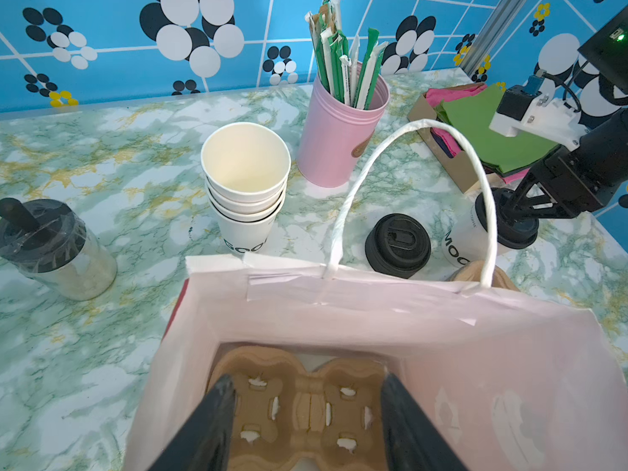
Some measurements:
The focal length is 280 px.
Question: Robot, how far are your fingertips from the bag handle located at (487, 275) in centimetres? Reply in plain English.
Answer: Distance from the fingertips to the bag handle located at (487, 275): 11 centimeters.

Question: Vertical misalignment, gripper frame, to the brown cup carrier located at (301, 413): how much and which way in centimetres? Use a full sentence.
Answer: Relative to where the jaws point in the wrist view, the brown cup carrier located at (301, 413) is 21 centimeters down.

Question: How far does the arm still need to advance before the fingertips are even with the brown cup carrier located at (301, 413) in centimetres? Use a full sentence.
Answer: Ignoring sideways offset, the brown cup carrier located at (301, 413) is ahead of the fingertips along the tool axis by 12 centimeters.

